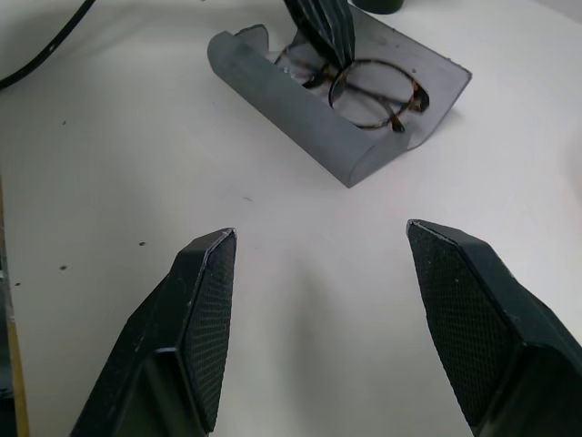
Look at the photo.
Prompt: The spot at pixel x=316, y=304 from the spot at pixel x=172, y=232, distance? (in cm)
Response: 7.7

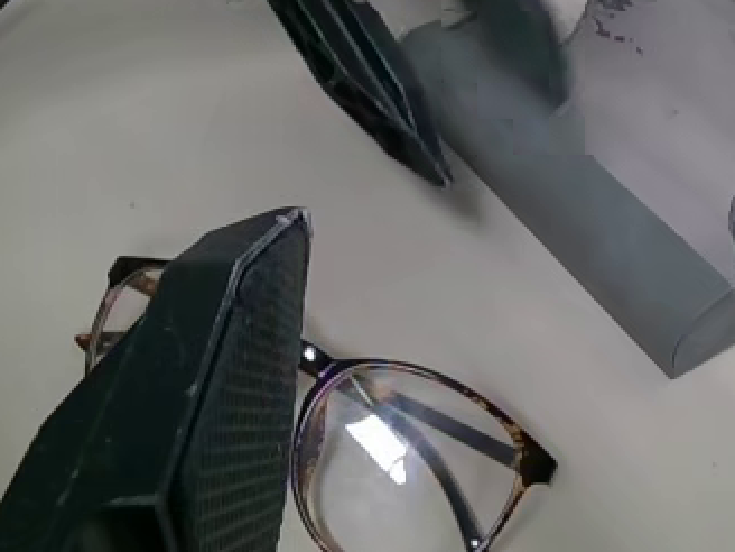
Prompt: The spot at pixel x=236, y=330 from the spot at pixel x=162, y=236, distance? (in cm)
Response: 19.6

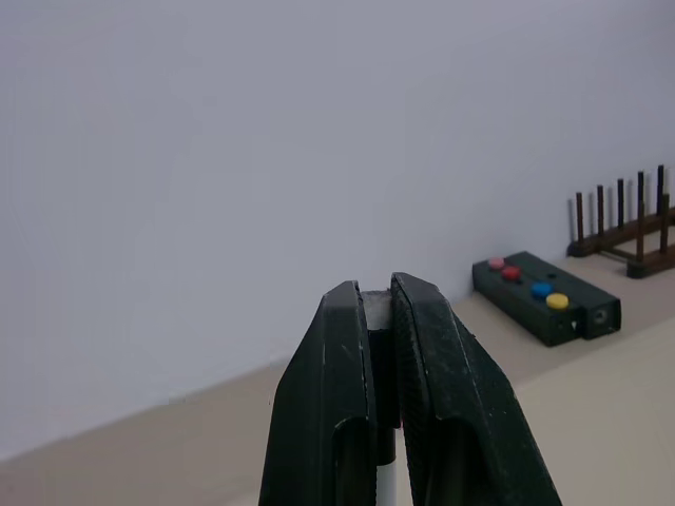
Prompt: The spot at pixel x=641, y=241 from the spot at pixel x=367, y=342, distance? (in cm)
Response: 63.2

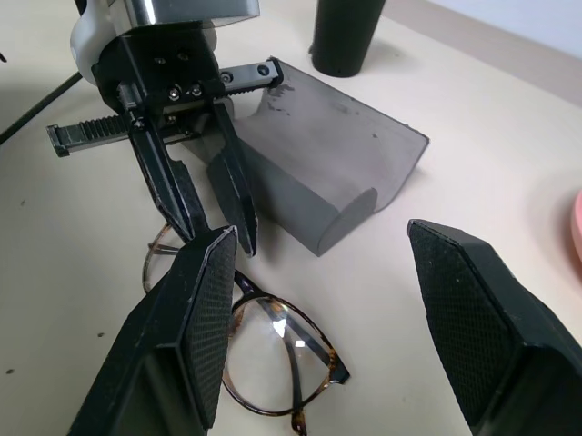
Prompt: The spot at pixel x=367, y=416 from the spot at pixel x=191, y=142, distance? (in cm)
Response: 18.9

